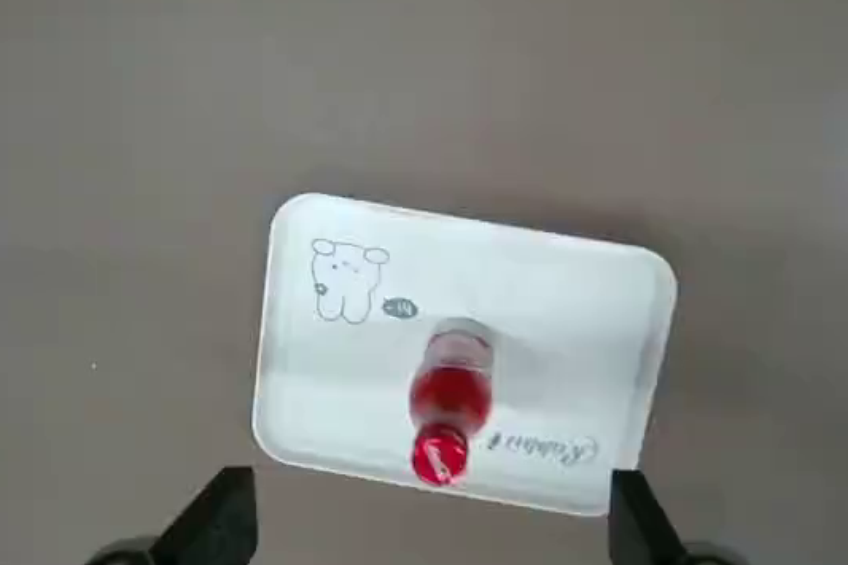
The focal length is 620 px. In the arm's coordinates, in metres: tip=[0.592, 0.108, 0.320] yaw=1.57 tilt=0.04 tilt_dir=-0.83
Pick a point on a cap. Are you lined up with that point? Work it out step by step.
Cap: pixel (439, 446)
Spot straight below the gripper: (478, 280)
Error right in the picture: about -0.013 m
Error up in the picture: about -0.055 m
Picture right, in the arm's axes = (cos(yaw), sin(yaw)) = (cos(1.57), sin(1.57)) = (0.001, 1.000)
Picture up, in the arm's axes = (-sin(yaw), cos(yaw)) = (-1.000, 0.001)
Move = error right * picture right + error up * picture up = -0.013 * (0.001, 1.000) + (-0.055) * (-1.000, 0.001) = (0.055, -0.013) m
New position = tip + move = (0.592, 0.108) + (0.055, -0.013) = (0.647, 0.095) m
Distance to move = sqrt(0.055^2 + (-0.013)^2) = 0.057 m
Lined up (within 0.02 m)? 0.057 >= 0.02, so no
